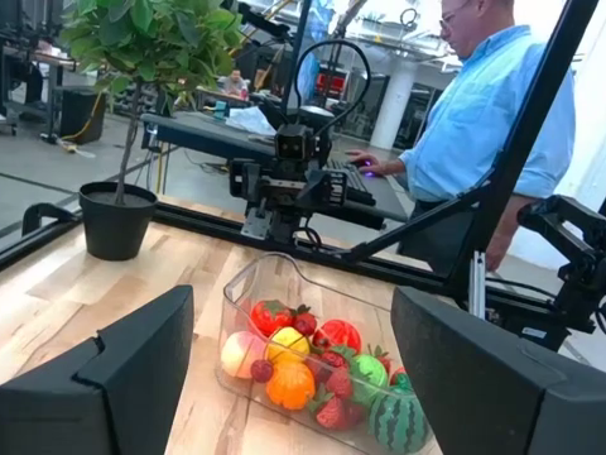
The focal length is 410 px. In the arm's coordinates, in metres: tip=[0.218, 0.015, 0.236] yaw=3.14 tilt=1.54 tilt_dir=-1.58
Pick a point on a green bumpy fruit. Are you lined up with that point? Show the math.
Green bumpy fruit: pixel (398, 422)
Spot straight below the gripper: below the picture
Error right in the picture: about 0.166 m
Error up in the picture: about 0.182 m
Picture right, in the arm's axes = (cos(yaw), sin(yaw)) = (cos(3.14), sin(3.14)) = (-1.000, 0.002)
Picture up, in the arm's axes = (-sin(yaw), cos(yaw)) = (-0.002, -1.000)
Move = error right * picture right + error up * picture up = 0.166 * (-1.000, 0.002) + 0.182 * (-0.002, -1.000) = (-0.166, -0.182) m
New position = tip + move = (0.218, 0.015) + (-0.166, -0.182) = (0.052, -0.167) m
Distance to move = sqrt((-0.166)^2 + (-0.182)^2) = 0.246 m
Lined up (within 0.02 m)? 0.246 >= 0.02, so no
